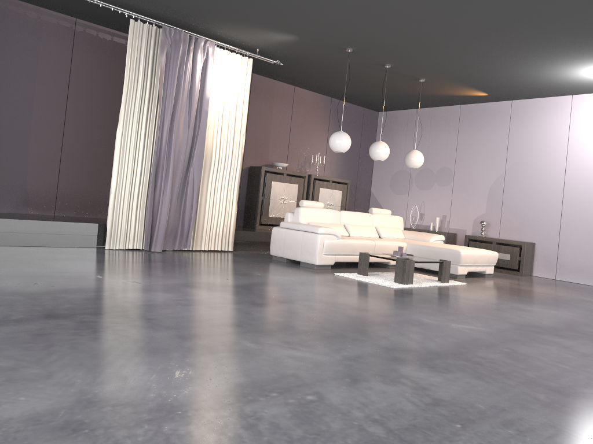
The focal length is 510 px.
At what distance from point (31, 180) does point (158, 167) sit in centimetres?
174

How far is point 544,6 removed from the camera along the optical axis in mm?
5116

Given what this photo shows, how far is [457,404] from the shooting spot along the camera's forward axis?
84.7 inches

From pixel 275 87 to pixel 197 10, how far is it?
3.22 meters

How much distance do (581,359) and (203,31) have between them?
5856mm

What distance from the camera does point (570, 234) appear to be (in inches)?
321

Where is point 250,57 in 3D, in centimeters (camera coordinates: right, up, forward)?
(-72, 218, 801)

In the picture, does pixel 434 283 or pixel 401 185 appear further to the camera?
pixel 401 185

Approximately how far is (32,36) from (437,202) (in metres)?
7.34

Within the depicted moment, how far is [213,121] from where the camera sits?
7.14m

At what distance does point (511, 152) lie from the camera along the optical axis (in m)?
8.97

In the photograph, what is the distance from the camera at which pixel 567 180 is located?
824cm

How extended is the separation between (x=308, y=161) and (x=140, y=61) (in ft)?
14.1

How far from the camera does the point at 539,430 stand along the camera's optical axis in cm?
197

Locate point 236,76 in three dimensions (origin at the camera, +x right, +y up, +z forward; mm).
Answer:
(-861, 1736, 7366)

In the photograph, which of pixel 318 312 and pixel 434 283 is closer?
pixel 318 312

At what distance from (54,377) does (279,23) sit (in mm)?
5288

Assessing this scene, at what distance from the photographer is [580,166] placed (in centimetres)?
812

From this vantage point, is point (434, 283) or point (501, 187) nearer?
point (434, 283)

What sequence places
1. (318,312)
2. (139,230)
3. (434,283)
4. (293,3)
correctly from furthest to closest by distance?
1. (139,230)
2. (434,283)
3. (293,3)
4. (318,312)

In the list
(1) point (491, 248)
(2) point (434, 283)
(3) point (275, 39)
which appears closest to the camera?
(2) point (434, 283)

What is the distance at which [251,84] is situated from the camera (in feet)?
29.4

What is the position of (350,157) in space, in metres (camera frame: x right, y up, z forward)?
(1.14, 0.82, 10.77)
